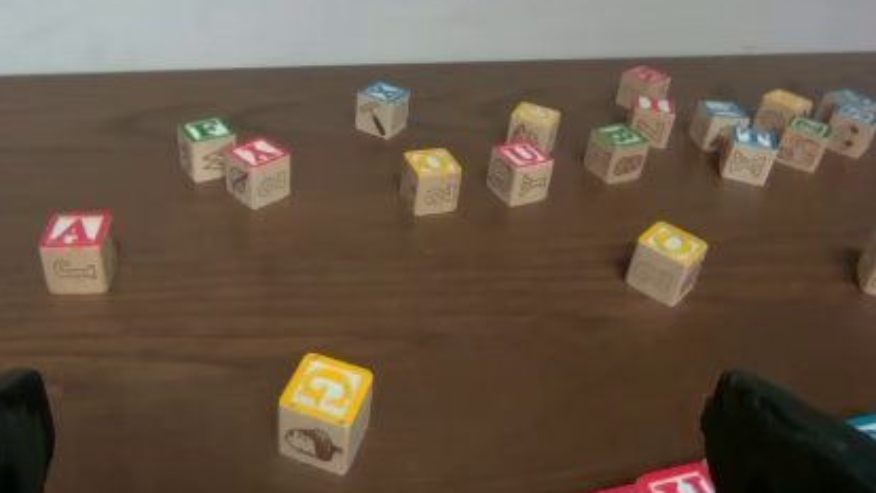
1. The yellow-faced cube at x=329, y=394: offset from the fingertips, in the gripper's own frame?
left by 0.7 inches, down by 5.0 inches, forward by 5.2 inches
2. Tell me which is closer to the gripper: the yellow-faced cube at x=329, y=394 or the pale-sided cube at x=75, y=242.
the yellow-faced cube
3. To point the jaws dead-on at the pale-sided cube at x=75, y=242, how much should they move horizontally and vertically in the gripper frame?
left by 5.8 inches, down by 4.3 inches
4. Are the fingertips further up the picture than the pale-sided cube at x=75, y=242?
no
